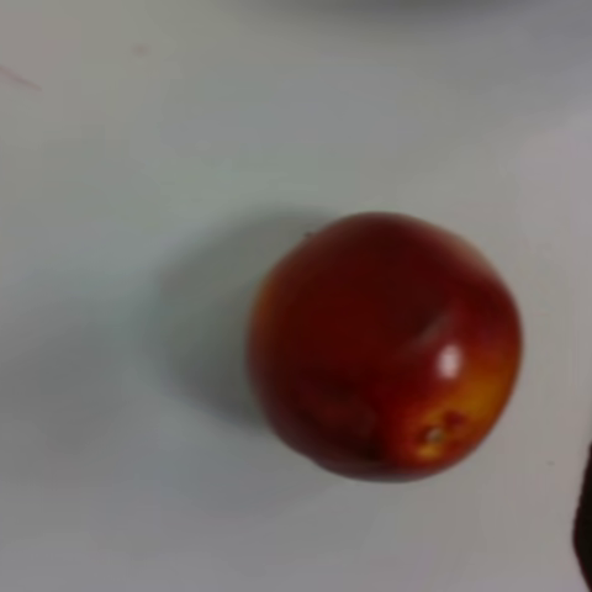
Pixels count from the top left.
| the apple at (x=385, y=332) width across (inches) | 2.5 |
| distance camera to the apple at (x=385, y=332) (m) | 0.160 |
